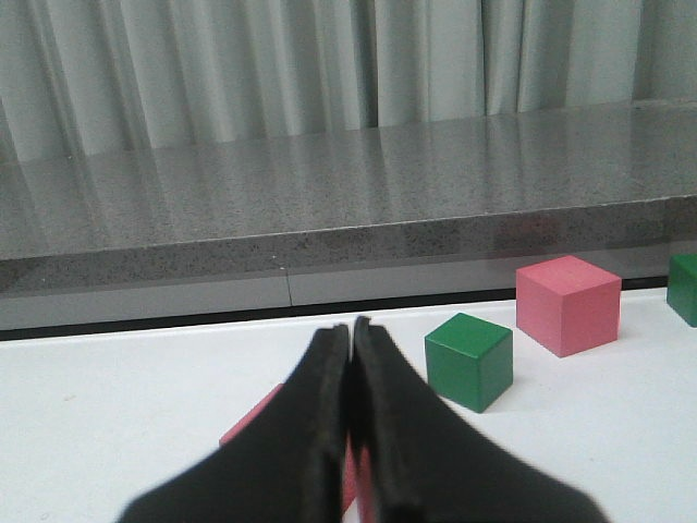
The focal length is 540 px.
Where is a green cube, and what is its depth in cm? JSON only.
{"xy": [469, 361], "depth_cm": 38.3}
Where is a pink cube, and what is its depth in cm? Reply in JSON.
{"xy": [567, 304], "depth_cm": 43.1}
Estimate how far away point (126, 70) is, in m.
1.094
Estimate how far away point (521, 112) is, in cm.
106.6
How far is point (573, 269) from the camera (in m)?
0.463
